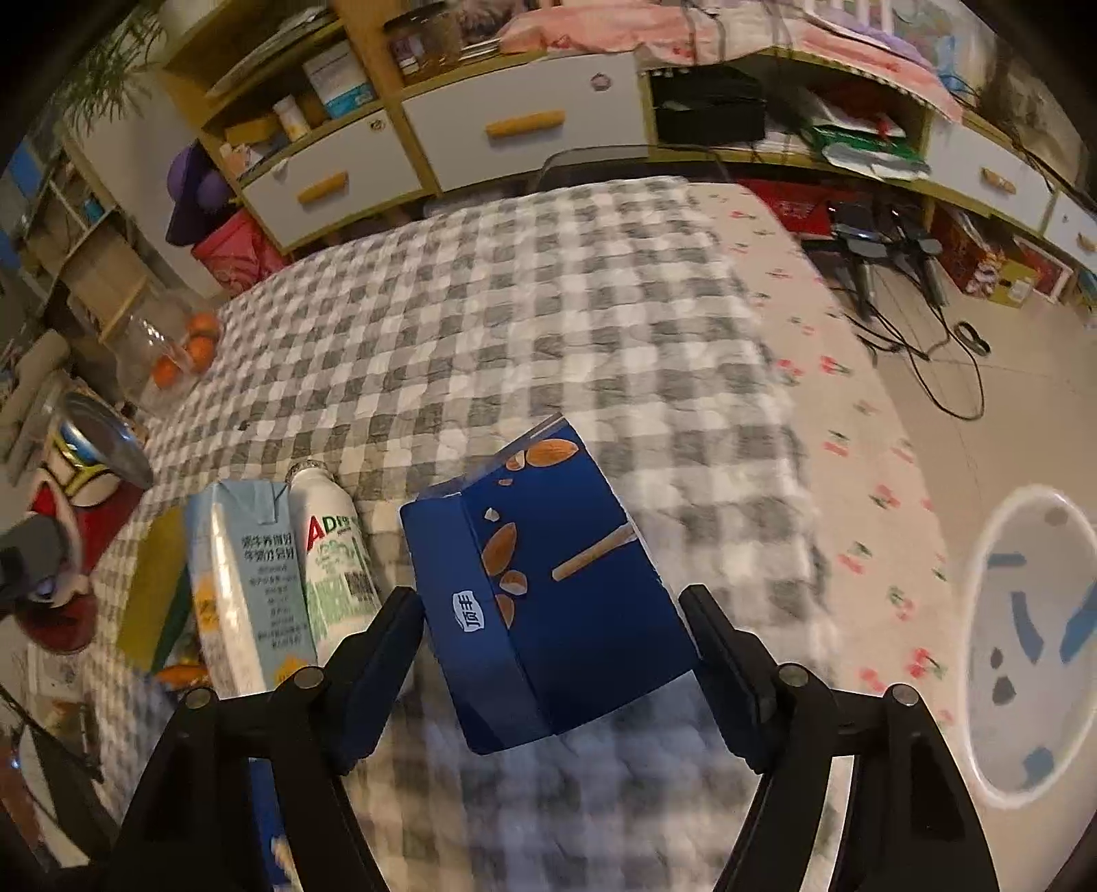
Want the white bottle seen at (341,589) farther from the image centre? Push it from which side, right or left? right
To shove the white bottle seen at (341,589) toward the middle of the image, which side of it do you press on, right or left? left
